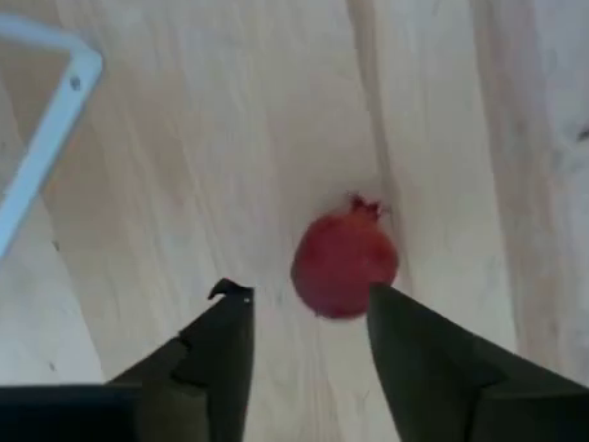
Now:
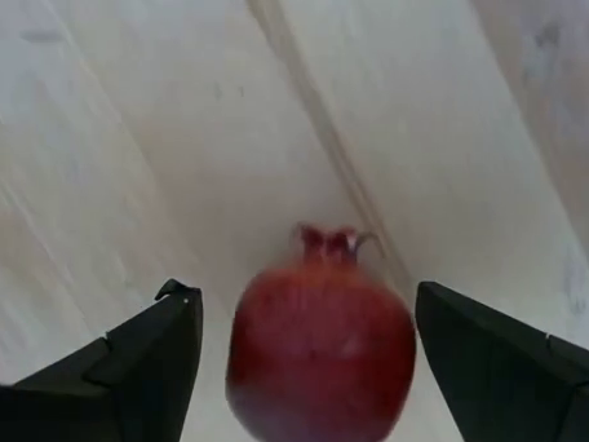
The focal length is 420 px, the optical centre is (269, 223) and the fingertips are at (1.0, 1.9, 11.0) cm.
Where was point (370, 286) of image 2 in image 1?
[382, 235]
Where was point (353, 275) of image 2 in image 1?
[375, 227]
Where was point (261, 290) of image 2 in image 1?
[325, 220]
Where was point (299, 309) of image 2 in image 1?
[342, 237]
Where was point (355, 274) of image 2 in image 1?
[377, 227]
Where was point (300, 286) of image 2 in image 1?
[345, 225]
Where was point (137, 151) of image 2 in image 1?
[266, 128]
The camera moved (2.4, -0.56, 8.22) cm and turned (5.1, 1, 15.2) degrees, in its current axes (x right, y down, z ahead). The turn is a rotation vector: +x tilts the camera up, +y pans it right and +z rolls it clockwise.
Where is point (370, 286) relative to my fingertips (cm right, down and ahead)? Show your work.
Same point in image 1: (382, 235)
Lens distortion: small
With the camera's turn undone = (382, 235) rotated by (-5.1, -1, -15.2) degrees = (379, 243)
Shift in y = 243 - 286 = -43 px
Pixels from centre = 243 - 223 = 20 px
Depth = (focal length * move down - pixels from centre * move ahead) / shift = (420 * (-0.56) - 20 * 8.22) / (-43) = (-235.2 - 164.4) / (-43) = -399.6 / (-43) = 9.3 cm
Right of the camera = (x - centre x) * depth / focal length = (370 - 269) * 9.3 / 420 = 2.2 cm
Down from the camera = (y - centre y) * depth / focal length = (286 - 223) * 9.3 / 420 = 1.4 cm
From the fingertips = (right, down, depth) - fingertips = (2.2, 1.4, 9.3) - (1.0, 1.9, 11.0) = (1.2, -0.5, -1.7) cm
If I closed now, would that point be between the fingertips? maybe
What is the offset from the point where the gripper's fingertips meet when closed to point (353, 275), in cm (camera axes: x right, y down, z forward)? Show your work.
Same point in image 1: (375, 227)
Lens distortion: small
With the camera's turn undone = (375, 227) rotated by (-5.1, -1, -15.2) degrees = (370, 237)
Shift in y = 237 - 275 = -38 px
Pixels from centre = 237 - 223 = 14 px
Depth = (focal length * move down - pixels from centre * move ahead) / shift = (420 * (-0.56) - 14 * 8.22) / (-38) = (-235.2 - 115.08) / (-38) = -350.28 / (-38) = 9.2 cm
Right of the camera = (x - centre x) * depth / focal length = (353 - 269) * 9.2 / 420 = 1.8 cm
Down from the camera = (y - centre y) * depth / focal length = (275 - 223) * 9.2 / 420 = 1.1 cm
From the fingertips = (right, down, depth) - fingertips = (1.8, 1.1, 9.2) - (1.0, 1.9, 11.0) = (0.8, -0.8, -1.8) cm
If I closed now, would that point be between the fingertips? maybe
